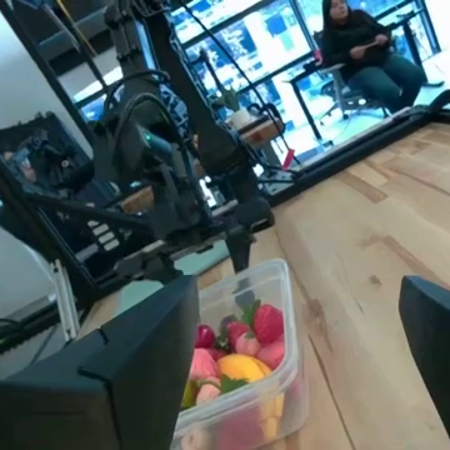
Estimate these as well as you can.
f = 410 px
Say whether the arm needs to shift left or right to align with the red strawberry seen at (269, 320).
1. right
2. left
2.

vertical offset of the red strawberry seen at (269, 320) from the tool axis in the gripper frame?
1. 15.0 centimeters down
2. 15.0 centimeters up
1.

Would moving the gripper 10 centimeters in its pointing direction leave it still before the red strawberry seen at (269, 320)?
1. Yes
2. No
1.

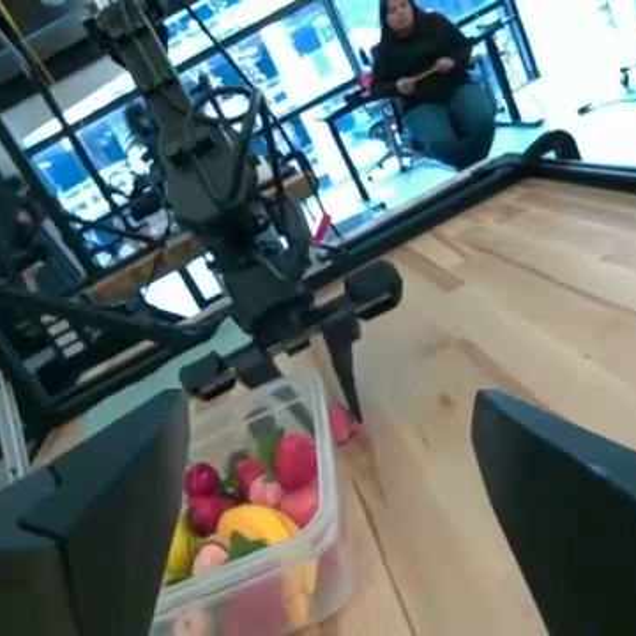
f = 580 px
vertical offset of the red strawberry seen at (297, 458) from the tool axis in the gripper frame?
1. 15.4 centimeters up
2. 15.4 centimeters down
2.

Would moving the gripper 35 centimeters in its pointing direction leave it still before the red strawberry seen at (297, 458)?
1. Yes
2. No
2.

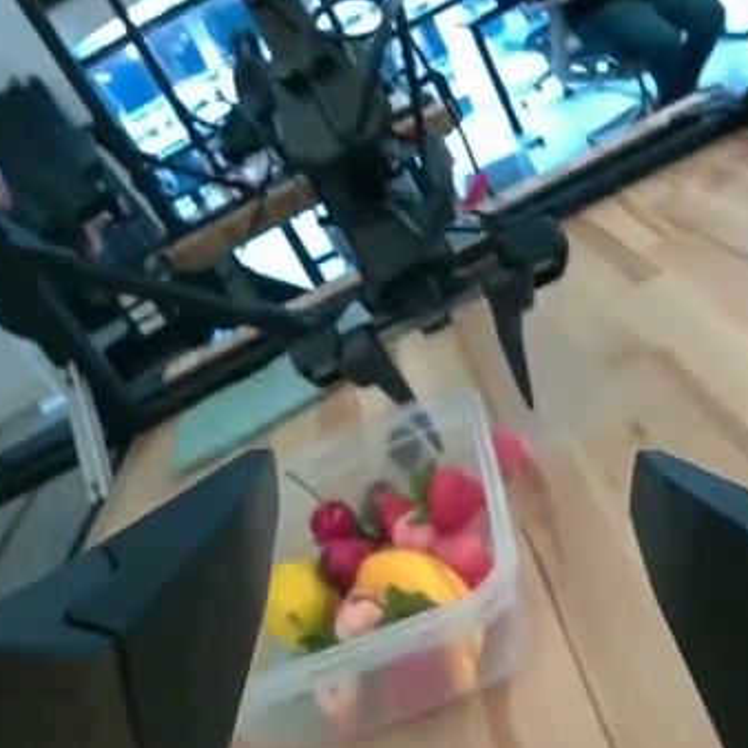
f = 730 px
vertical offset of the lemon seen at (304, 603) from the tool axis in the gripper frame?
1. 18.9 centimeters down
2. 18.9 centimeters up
1.

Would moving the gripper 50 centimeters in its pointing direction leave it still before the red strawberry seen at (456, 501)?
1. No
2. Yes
1.

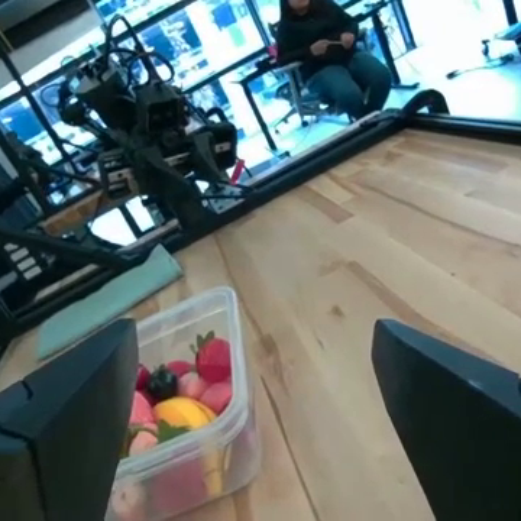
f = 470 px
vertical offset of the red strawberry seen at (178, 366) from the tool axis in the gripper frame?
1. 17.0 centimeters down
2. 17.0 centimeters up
1.

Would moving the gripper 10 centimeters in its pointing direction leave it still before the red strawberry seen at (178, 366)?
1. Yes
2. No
1.

